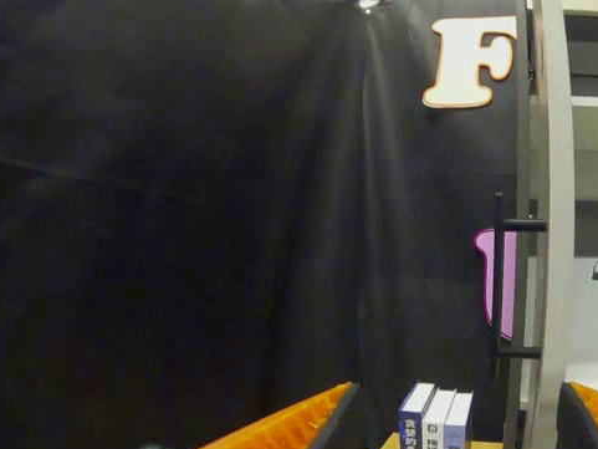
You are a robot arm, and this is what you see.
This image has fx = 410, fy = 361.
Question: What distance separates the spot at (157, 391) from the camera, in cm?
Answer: 41.4 centimeters.

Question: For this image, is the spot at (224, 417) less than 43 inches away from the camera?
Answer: Yes.

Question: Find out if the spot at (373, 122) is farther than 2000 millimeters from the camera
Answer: No.

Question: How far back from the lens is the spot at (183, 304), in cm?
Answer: 47.3 centimeters.

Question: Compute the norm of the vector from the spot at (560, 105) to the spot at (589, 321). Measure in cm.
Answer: 62.6 centimeters.

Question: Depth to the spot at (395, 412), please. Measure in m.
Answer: 0.872 meters.

